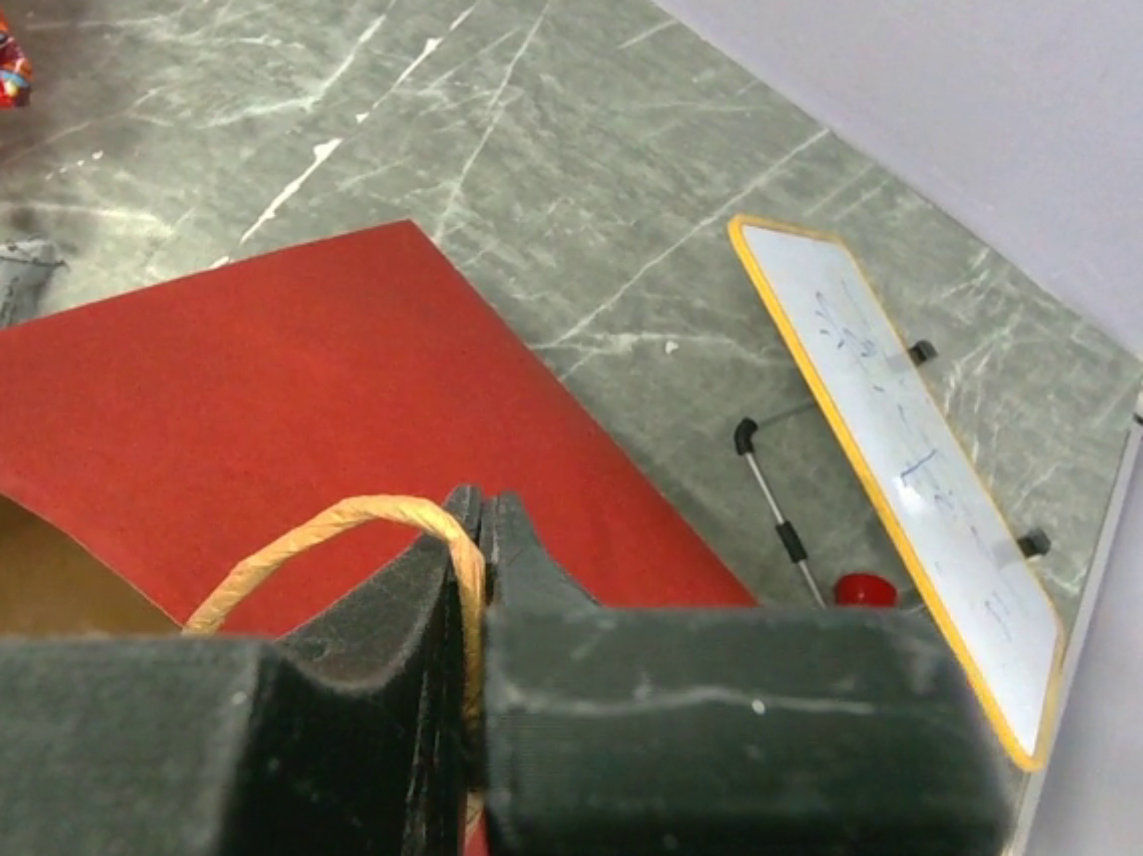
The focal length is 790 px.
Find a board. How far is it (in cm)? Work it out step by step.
Pixel: (989, 604)
Edges: (782, 225), (1052, 719)
Size in pixels = √((1052 − 782)² + (719 − 225)²) = 563 px
True size ≈ 30.0 cm
Depth = focal length × true size ÷ size in pixels = 790 × 30.0 ÷ 563 = 42.1 cm
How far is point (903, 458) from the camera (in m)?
0.423
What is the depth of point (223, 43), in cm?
52.1
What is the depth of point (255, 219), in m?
0.488
